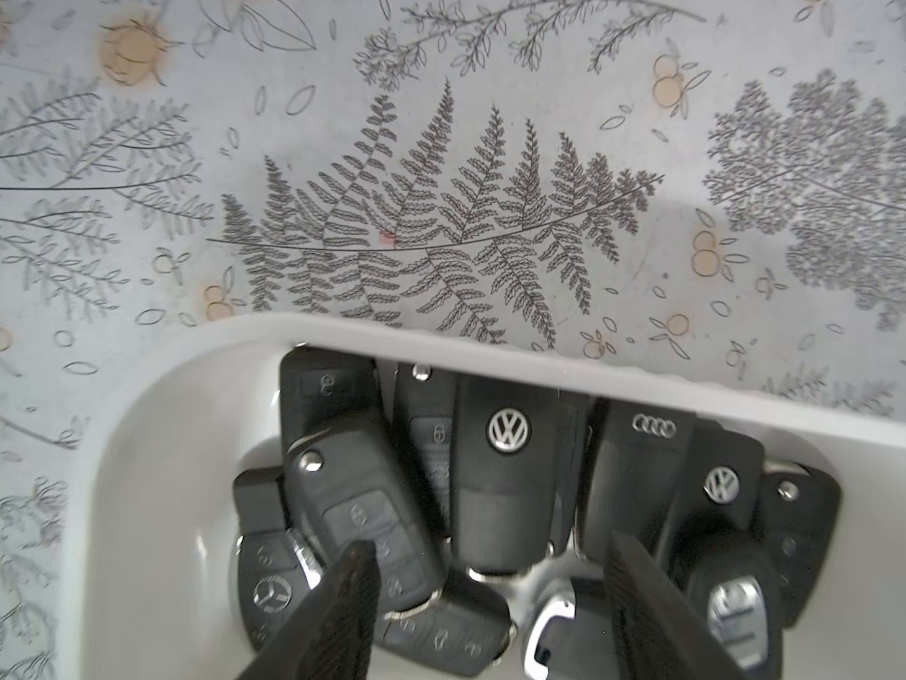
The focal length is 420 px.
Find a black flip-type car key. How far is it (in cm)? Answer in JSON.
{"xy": [798, 492], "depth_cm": 15.3}
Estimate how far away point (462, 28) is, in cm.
14.3
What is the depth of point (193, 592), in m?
0.142
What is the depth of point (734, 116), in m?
0.152
